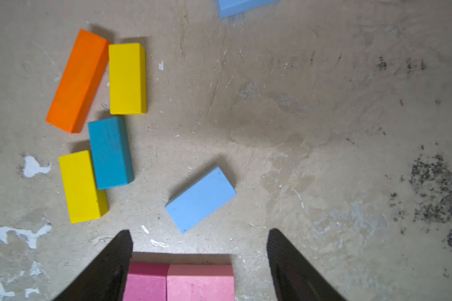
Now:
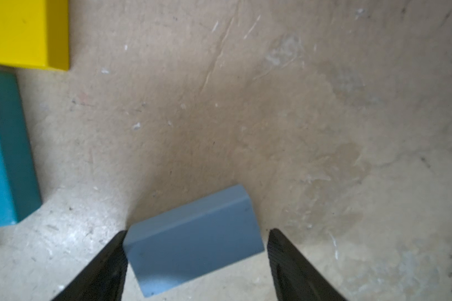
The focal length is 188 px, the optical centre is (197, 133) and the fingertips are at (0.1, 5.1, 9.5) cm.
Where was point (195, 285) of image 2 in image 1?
[214, 225]
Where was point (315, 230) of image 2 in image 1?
[284, 188]
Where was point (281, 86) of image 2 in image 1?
[249, 107]
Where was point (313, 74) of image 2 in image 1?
[266, 99]
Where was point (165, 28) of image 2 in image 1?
[187, 88]
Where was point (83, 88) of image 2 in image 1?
[152, 121]
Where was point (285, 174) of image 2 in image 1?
[259, 155]
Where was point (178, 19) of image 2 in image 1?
[193, 84]
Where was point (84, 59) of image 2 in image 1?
[152, 107]
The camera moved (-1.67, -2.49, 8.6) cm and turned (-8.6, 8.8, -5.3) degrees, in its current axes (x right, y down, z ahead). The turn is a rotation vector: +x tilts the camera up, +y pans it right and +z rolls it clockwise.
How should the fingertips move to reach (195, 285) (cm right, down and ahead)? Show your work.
Same point in image 1: (214, 225)
Lens distortion: small
Corrected for the turn = (214, 225) rotated by (8.6, -8.8, 5.3) degrees = (178, 192)
Disparity in y = 192 − 285 = -93 px
Pixels from centre = 192 − 133 = 59 px
Depth = (focal length × move down − pixels from centre × move ahead) ÷ disparity = (188 × (-2.49) − 59 × 8.6) ÷ (-93) = (-468.12 − 507.4) ÷ (-93) = -975.52 ÷ (-93) = 10.5 cm
Right of the camera ≈ -0.1 cm
Down from the camera ≈ 7.9 cm
From the fingertips = (right, down, depth) − fingertips = (-0.1, 7.9, 10.5) − (0.1, 5.1, 9.5) = (-0.2, 2.8, 1.0) cm
Between the fingers? no
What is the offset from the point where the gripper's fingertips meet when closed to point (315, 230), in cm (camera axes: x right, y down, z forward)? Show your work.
Same point in image 1: (284, 188)
Lens distortion: small
Corrected for the turn = (284, 188) rotated by (8.6, -8.8, 5.3) degrees = (245, 162)
Disparity in x = 245 − 315 = -70 px
Pixels from centre = 245 − 197 = 48 px
Depth = (focal length × move right − pixels from centre × move ahead) ÷ disparity = (188 × (-1.67) − 48 × 8.6) ÷ (-70) = (-313.96 − 412.8) ÷ (-70) = -726.76 ÷ (-70) = 10.4 cm
Right of the camera ≈ 6.6 cm
Down from the camera ≈ 5.0 cm
From the fingertips = (right, down, depth) − fingertips = (6.6, 5.0, 10.4) − (0.1, 5.1, 9.5) = (6.5, -0.1, 0.9) cm
Between the fingers? no
